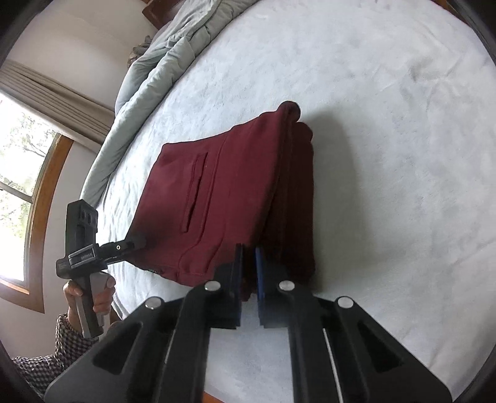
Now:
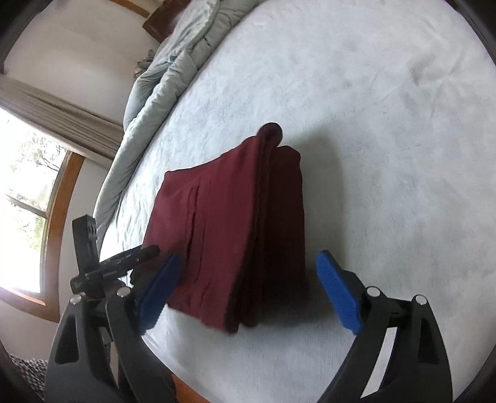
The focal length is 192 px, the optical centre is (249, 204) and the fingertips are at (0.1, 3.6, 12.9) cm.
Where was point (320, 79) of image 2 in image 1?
[324, 68]
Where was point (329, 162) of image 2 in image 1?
[334, 140]
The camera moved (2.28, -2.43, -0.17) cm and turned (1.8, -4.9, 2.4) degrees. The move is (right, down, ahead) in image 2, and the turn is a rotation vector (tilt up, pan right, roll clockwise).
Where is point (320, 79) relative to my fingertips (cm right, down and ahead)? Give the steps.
Same point in image 1: (324, 68)
Lens distortion: too large to triangulate
Estimated depth ≈ 22.6 cm
Right of the camera ≈ 10.6 cm
Down from the camera ≈ -18.6 cm
Offset = (right, down, depth) - fingertips = (10.6, -18.6, 22.6) - (0.1, 3.6, 12.9) = (10.5, -22.2, 9.7) cm
Would the fingertips close on that exact spot? no
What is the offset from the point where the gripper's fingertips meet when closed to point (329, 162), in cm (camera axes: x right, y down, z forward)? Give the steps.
Same point in image 1: (334, 140)
Lens distortion: too large to triangulate
Estimated depth ≈ 18.3 cm
Right of the camera ≈ 8.4 cm
Down from the camera ≈ -4.4 cm
Offset = (right, down, depth) - fingertips = (8.4, -4.4, 18.3) - (0.1, 3.6, 12.9) = (8.3, -8.0, 5.4) cm
Would the fingertips close on that exact spot? no
